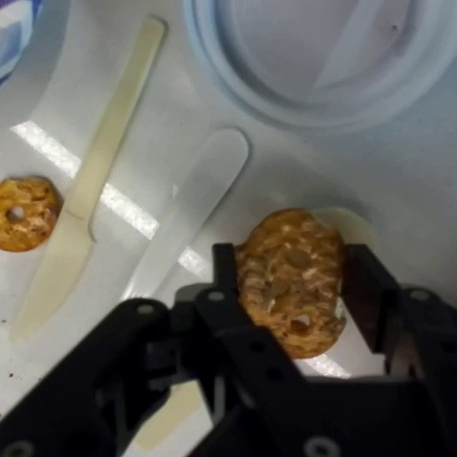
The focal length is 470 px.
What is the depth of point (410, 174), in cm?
17.8
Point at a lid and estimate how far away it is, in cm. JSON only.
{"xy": [325, 64], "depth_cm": 16.7}
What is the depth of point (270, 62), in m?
0.168
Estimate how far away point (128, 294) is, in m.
0.199
